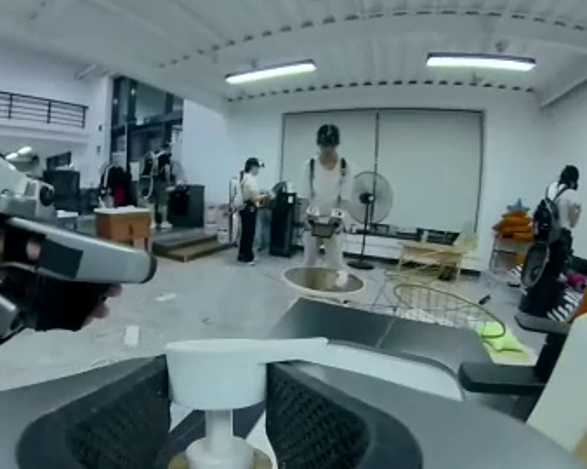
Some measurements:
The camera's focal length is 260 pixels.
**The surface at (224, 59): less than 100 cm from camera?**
No.

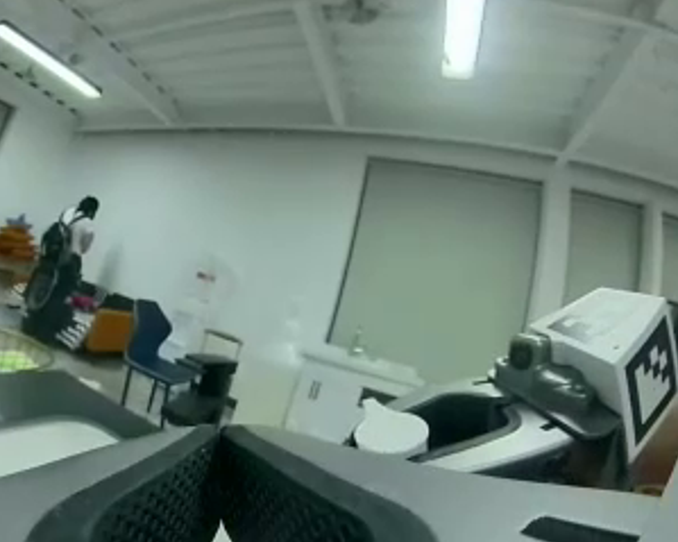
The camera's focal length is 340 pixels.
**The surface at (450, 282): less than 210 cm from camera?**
No.

